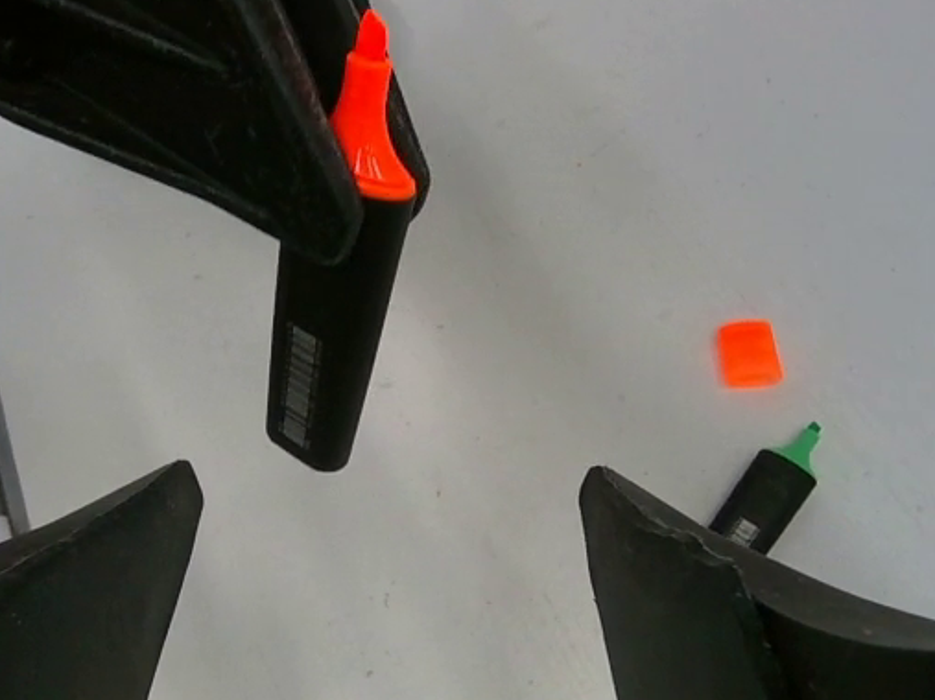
Q: width of the orange marker cap at (747, 354)?
A) 1.0 centimetres B) 1.7 centimetres C) 2.7 centimetres
A: C) 2.7 centimetres
Q: how far apart the green marker at (777, 483) and the orange marker cap at (747, 354)
A) 6.8 centimetres B) 4.6 centimetres C) 3.1 centimetres
A: A) 6.8 centimetres
